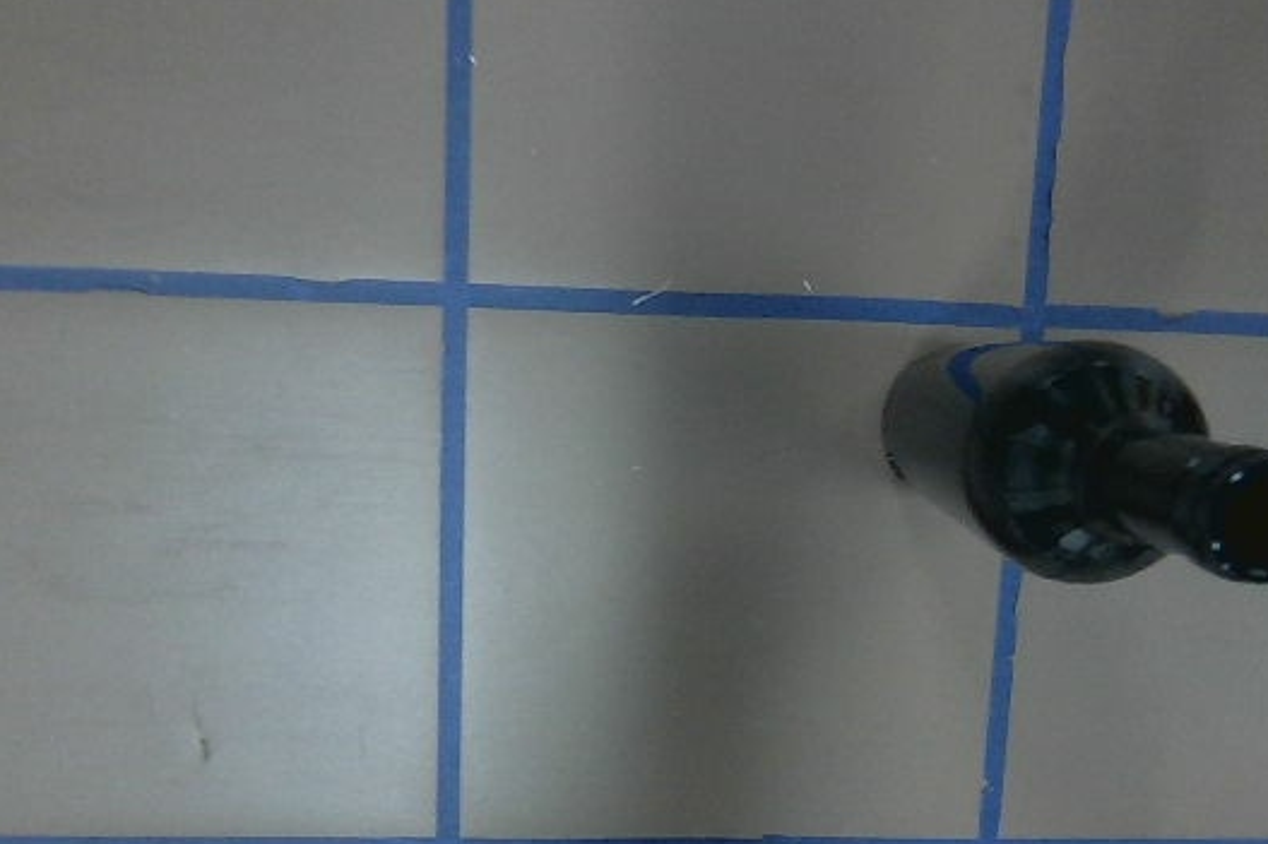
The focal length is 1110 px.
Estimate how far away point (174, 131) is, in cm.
43.6
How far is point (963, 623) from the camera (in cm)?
48.9
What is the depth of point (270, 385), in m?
0.453
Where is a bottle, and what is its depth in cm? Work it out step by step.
Pixel: (1074, 450)
Opposite edges: (1106, 342), (1106, 580)
Size in the image = 580 − 342 = 238 px
Real size ≈ 6.8 cm
Depth = focal length × real size ÷ size in the image = 1110 × 6.8 ÷ 238 = 31.7 cm
